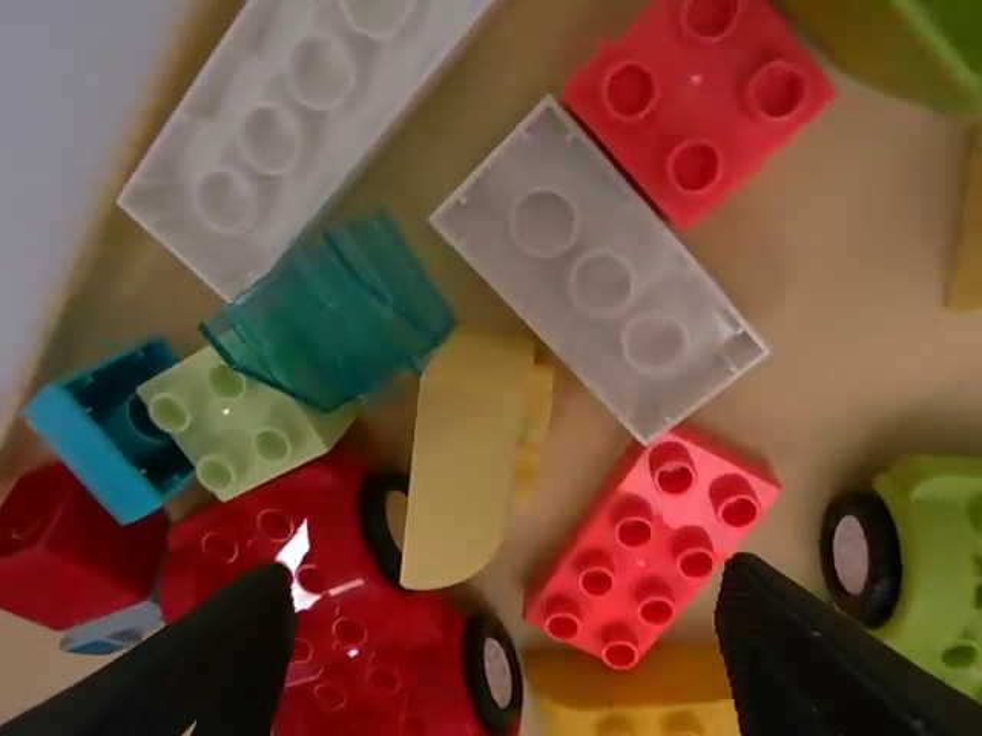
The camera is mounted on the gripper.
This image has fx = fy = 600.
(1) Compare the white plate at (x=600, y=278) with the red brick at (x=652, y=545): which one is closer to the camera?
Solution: white plate
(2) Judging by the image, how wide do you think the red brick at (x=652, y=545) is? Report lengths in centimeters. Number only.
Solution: 3.2
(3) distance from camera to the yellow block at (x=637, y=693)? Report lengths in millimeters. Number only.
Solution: 150
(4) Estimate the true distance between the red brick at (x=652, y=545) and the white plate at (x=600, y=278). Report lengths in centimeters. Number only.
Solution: 6.5
